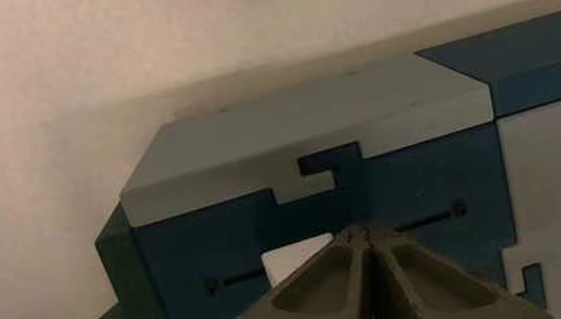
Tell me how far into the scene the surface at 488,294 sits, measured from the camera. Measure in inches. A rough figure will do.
It's about 4 inches away.
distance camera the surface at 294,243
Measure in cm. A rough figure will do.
Its depth is about 15 centimetres.
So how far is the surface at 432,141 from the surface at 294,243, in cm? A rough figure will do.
Around 5 centimetres.
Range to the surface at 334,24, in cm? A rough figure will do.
It's 22 centimetres away.
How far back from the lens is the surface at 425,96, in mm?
Looks like 151 millimetres.
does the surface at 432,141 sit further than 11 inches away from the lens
no
